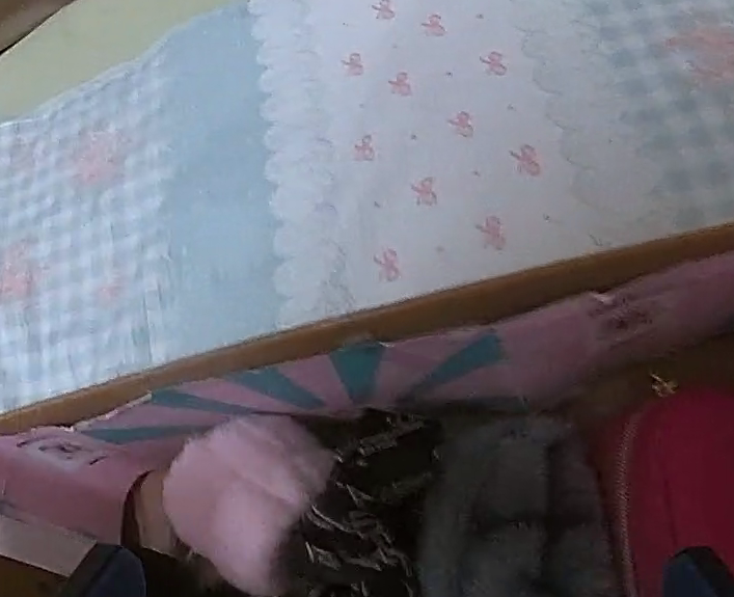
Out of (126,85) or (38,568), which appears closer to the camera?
(38,568)

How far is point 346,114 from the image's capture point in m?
0.311

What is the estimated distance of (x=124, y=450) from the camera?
0.768ft

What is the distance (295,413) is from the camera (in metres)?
0.216

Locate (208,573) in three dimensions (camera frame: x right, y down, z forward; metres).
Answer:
(-0.059, 0.098, 0.211)

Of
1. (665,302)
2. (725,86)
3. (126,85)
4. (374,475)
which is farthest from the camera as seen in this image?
(126,85)

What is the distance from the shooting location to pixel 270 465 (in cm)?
19.5

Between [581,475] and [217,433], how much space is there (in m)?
0.117

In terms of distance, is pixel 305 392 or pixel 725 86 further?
pixel 725 86

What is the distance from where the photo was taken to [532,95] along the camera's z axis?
0.279 meters

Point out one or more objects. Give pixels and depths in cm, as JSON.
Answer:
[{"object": "grey plush roll", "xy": [517, 560], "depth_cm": 16.5}]

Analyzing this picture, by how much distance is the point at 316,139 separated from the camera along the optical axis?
0.313m

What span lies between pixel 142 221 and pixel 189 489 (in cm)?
18.6

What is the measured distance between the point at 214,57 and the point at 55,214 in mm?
139

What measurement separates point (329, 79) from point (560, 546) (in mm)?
254

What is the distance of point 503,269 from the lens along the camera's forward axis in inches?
10.20

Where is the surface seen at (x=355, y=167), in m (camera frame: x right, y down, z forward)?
(-0.006, -0.062, 0.299)

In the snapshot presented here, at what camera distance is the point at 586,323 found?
0.549 ft
